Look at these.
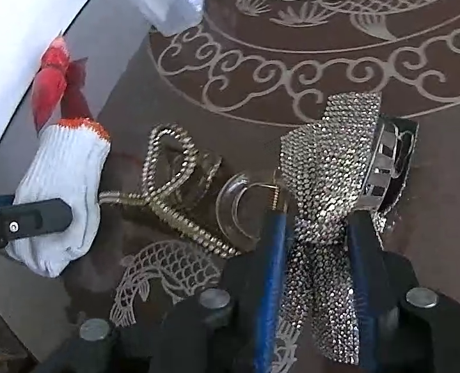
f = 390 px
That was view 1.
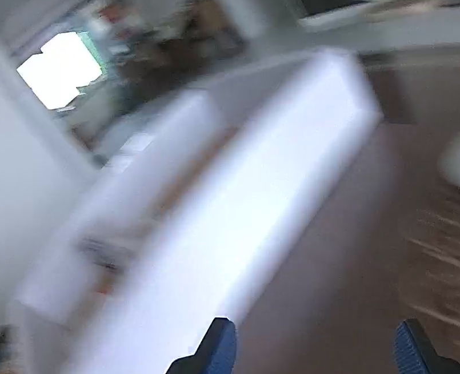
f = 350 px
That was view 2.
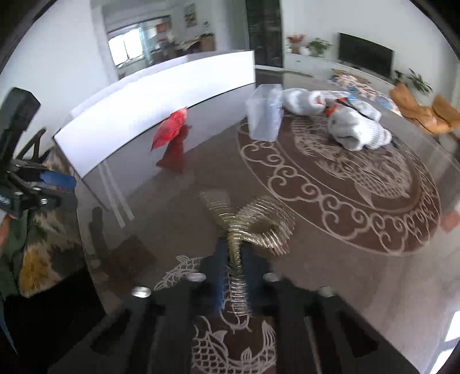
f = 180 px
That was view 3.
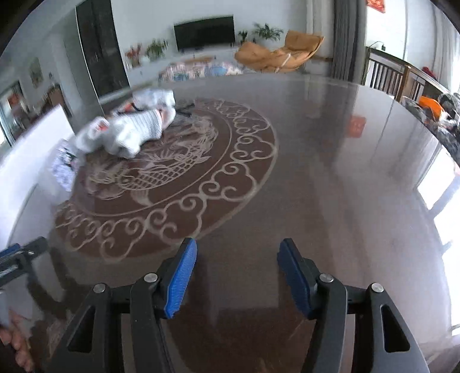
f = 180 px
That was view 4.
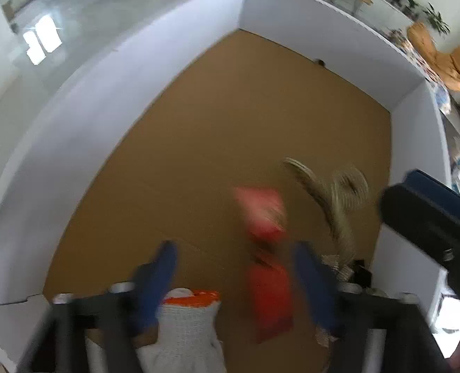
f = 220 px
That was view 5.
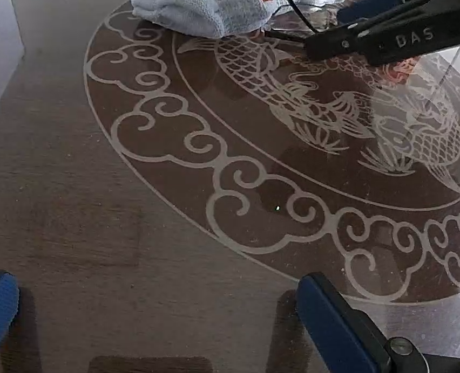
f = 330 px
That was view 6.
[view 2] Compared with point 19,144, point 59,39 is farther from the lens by 269.8 cm.
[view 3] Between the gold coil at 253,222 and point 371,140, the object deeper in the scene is point 371,140.
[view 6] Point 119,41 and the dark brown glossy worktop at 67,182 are 11.5 cm apart.
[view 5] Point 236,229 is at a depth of 18.9 cm.
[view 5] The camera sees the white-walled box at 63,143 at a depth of 12.6 cm.
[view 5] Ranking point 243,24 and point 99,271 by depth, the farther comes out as point 243,24.
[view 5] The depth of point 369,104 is 26.6 cm.
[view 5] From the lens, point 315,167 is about 21.9 cm away.
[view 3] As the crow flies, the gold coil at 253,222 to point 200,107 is 28.9 cm.
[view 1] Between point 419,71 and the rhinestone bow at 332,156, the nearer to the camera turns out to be the rhinestone bow at 332,156.
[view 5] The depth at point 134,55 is 14.7 cm.
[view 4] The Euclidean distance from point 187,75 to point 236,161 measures 70.3 cm.
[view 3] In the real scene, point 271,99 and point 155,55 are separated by 546.1 cm, point to point.
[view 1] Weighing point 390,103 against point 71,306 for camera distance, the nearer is point 390,103.
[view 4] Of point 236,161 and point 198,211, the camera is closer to point 198,211.
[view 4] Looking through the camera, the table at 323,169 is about 17.6 cm away.
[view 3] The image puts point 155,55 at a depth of 338.8 cm.
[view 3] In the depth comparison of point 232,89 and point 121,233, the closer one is point 121,233.
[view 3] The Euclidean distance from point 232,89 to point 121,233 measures 40.9 cm.
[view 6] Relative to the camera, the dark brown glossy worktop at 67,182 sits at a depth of 13.0 cm.
